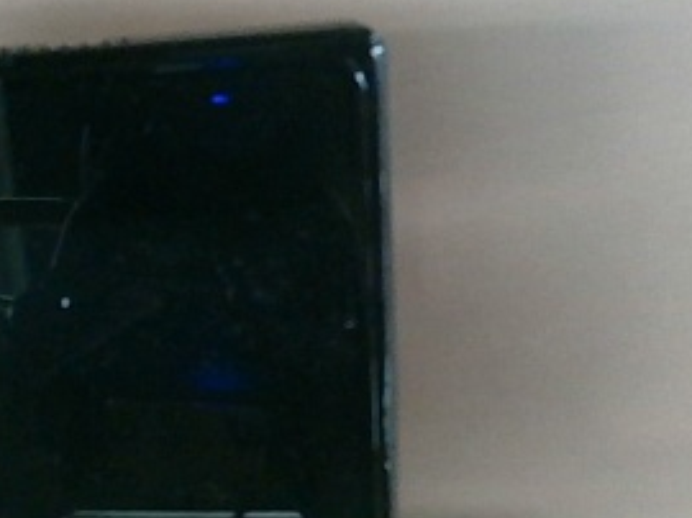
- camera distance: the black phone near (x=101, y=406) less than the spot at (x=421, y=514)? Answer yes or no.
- Yes.
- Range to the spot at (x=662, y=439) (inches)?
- About 6.7 in.
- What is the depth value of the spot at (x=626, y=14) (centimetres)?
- About 14.8 cm.
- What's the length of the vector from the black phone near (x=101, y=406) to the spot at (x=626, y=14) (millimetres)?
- About 93 mm.
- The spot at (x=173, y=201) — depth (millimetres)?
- About 112 mm.
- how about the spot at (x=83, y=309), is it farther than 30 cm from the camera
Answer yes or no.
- No.
